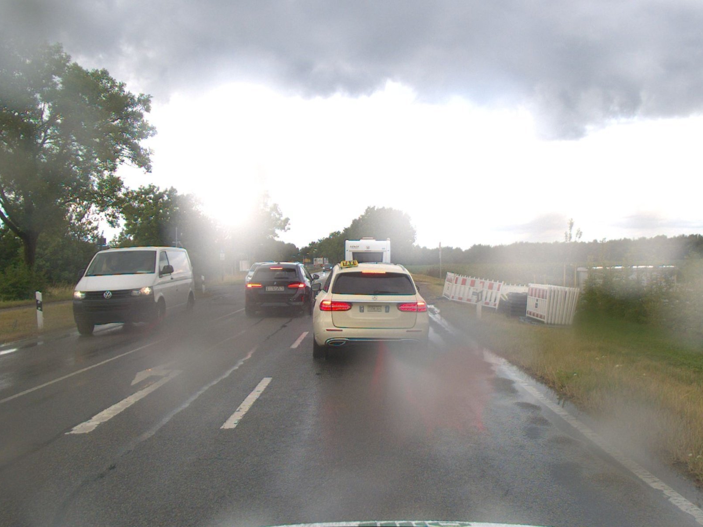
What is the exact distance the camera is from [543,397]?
807 cm

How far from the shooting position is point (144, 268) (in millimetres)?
18766

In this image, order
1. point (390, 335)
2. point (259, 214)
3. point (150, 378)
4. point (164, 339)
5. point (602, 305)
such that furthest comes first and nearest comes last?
1. point (259, 214)
2. point (602, 305)
3. point (164, 339)
4. point (390, 335)
5. point (150, 378)

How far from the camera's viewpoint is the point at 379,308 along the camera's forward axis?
1050 cm

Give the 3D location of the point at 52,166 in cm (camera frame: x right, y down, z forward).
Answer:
(-1421, -439, 3421)

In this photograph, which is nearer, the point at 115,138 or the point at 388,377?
the point at 388,377

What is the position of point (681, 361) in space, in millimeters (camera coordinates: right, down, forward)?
(6097, 1728, 12920)

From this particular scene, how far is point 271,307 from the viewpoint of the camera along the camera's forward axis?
1921 centimetres

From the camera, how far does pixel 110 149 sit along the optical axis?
34.1 meters

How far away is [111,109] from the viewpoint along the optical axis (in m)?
35.1

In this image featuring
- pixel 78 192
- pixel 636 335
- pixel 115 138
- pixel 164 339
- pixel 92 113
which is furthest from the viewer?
pixel 78 192

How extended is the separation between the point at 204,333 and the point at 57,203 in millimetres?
23103

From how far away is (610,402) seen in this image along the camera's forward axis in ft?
23.8

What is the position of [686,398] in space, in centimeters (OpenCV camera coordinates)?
(369, 142, 771)

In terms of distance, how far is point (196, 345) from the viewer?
523 inches

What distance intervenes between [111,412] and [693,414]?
5.67 meters

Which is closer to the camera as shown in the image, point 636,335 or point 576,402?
point 576,402

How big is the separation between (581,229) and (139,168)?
2305cm

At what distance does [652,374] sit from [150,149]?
3024 cm

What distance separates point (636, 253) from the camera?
19702mm

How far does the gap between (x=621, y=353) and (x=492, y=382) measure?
566cm

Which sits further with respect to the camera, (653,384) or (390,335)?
(390,335)

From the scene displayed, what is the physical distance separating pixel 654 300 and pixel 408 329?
33.3 feet
